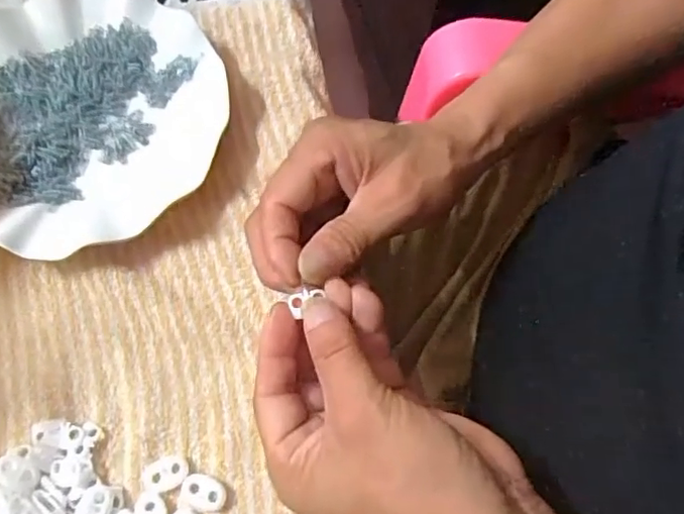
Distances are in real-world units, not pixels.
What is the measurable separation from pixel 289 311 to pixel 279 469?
0.071 m

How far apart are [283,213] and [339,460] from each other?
116mm

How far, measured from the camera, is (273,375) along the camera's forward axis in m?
0.258

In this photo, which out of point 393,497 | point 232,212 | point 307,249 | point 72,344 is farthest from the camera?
point 232,212

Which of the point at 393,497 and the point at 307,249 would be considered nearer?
the point at 393,497

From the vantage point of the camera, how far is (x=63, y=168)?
0.332 metres

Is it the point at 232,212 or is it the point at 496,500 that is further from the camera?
the point at 232,212

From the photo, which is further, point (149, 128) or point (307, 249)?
point (149, 128)

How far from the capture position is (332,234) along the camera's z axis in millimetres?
276

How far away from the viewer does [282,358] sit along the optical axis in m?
0.261

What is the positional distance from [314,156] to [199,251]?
0.319 ft

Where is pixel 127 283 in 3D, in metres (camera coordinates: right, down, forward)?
(-0.119, 0.014, 0.309)

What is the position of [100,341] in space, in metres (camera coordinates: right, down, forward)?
(-0.133, 0.047, 0.303)

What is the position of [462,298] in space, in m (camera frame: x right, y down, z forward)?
(0.077, 0.027, 0.381)

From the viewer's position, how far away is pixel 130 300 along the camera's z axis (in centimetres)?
31.0

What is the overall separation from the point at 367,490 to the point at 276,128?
228 mm

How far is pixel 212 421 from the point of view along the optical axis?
293 mm

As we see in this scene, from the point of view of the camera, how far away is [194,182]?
1.061 ft

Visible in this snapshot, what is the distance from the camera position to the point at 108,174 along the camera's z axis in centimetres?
33.9

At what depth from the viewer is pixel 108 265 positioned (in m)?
0.311

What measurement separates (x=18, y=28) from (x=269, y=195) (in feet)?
0.738

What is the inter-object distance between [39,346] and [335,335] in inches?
6.76

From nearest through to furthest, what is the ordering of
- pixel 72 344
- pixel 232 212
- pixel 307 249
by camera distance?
pixel 307 249 < pixel 72 344 < pixel 232 212
